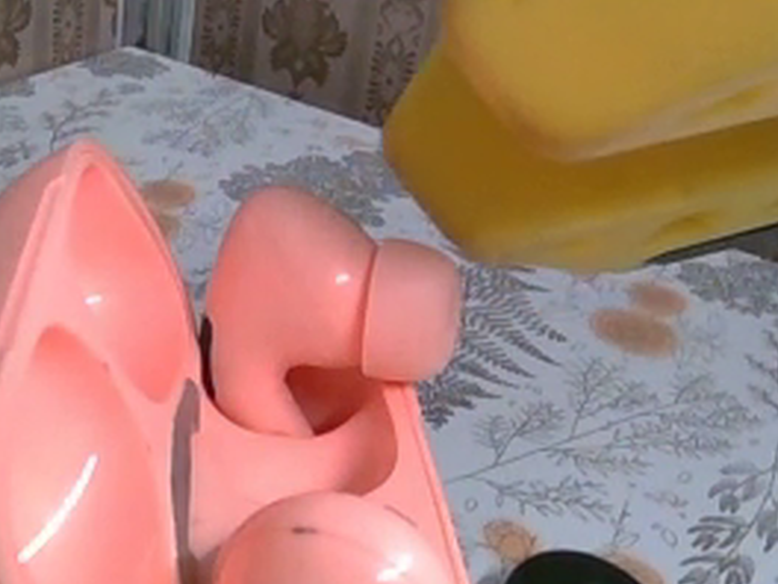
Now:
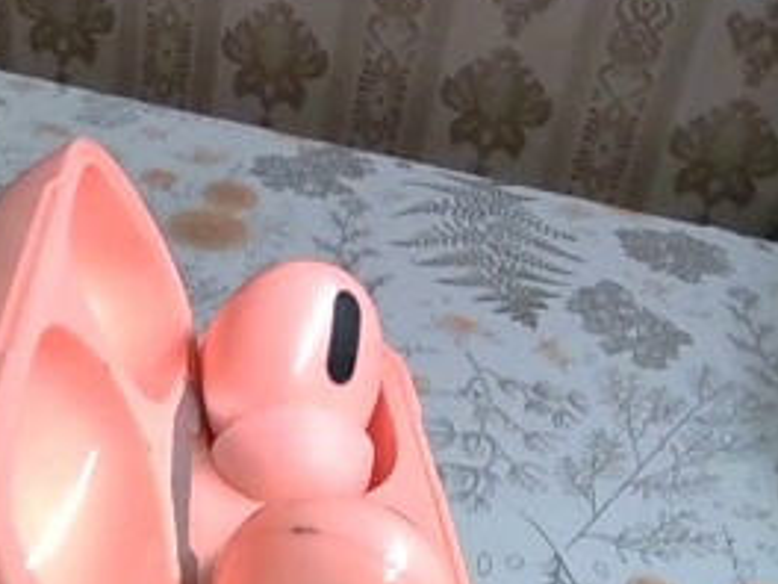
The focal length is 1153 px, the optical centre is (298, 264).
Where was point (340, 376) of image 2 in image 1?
moved
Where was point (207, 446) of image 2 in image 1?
moved
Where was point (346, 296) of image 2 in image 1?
moved
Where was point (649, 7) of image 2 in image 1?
out of view
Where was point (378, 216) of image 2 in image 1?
out of view
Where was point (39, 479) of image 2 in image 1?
on the gripper
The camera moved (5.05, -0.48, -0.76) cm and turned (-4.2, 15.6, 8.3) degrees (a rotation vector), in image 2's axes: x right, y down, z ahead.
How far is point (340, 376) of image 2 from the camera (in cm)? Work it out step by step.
Match in image 1: it moved, so can't triangulate
Depth ≈ 8.9 cm
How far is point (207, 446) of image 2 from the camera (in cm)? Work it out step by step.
Match in image 1: it moved, so can't triangulate
Depth ≈ 8.9 cm
